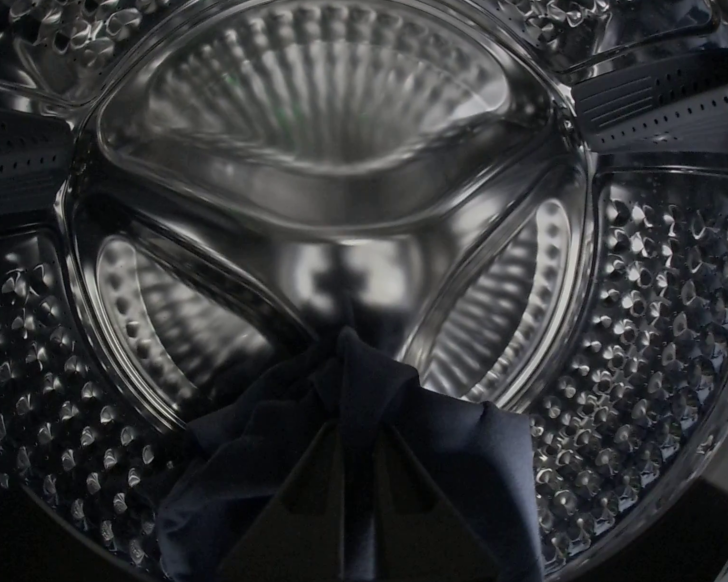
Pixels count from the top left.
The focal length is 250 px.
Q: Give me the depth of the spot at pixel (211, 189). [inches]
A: 5.5 inches
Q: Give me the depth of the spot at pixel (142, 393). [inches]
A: 6.2 inches
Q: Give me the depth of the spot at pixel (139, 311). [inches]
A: 6.4 inches
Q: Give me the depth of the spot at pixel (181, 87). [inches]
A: 4.7 inches
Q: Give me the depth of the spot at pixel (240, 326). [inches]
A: 7.1 inches
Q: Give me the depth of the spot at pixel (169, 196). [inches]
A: 5.4 inches
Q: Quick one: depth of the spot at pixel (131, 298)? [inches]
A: 6.3 inches
